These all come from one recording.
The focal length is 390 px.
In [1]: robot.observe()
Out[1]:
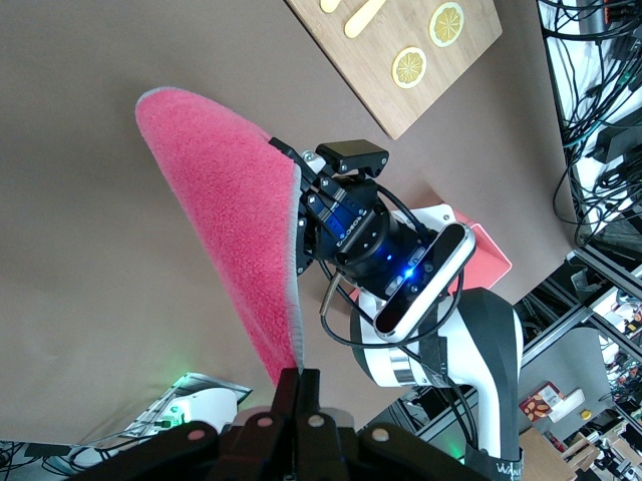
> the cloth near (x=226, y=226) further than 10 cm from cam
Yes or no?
yes
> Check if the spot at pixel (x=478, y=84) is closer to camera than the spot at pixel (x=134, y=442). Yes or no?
yes
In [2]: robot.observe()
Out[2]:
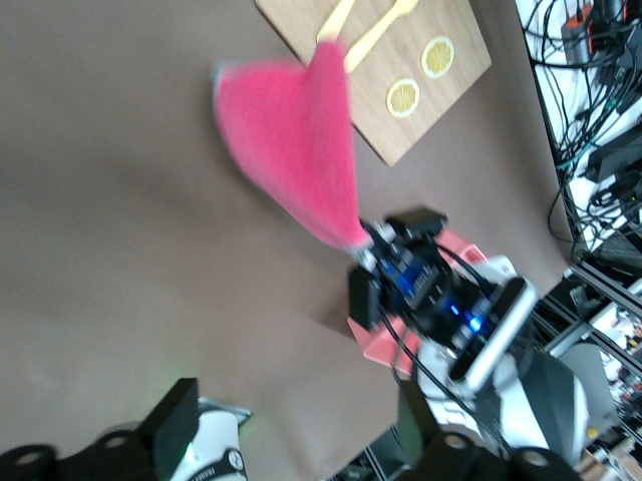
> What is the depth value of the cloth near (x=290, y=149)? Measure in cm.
Somewhere near 36.1 cm.
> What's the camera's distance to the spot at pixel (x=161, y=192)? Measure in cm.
Roughly 55.4 cm from the viewpoint.
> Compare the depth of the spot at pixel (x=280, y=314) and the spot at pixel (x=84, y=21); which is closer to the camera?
The spot at pixel (x=84, y=21) is nearer.
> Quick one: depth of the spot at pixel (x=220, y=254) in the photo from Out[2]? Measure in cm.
Estimated at 65.9 cm.
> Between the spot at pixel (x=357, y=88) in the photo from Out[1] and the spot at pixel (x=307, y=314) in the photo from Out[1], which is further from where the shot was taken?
The spot at pixel (x=307, y=314) in the photo from Out[1] lies farther out.
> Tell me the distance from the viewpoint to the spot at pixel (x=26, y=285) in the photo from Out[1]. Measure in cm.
Close to 56.1 cm.
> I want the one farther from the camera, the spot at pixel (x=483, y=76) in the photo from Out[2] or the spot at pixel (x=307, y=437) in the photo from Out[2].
The spot at pixel (x=307, y=437) in the photo from Out[2], it's more distant.
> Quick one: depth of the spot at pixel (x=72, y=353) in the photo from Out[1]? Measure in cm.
It's 67.3 cm away.
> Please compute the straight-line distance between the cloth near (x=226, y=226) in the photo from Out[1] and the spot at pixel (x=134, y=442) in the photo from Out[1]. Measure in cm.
About 91.9 cm, straight-line.
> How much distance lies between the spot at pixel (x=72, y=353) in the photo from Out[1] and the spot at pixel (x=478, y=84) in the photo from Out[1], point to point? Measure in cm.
Best guess: 86.3 cm.
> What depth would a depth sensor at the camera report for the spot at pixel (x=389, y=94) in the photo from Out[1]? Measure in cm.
Roughly 62.5 cm from the viewpoint.
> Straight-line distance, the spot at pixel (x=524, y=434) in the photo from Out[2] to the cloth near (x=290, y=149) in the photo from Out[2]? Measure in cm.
About 31.0 cm, straight-line.
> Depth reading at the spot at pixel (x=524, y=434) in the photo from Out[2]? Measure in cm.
I'd say 30.4 cm.
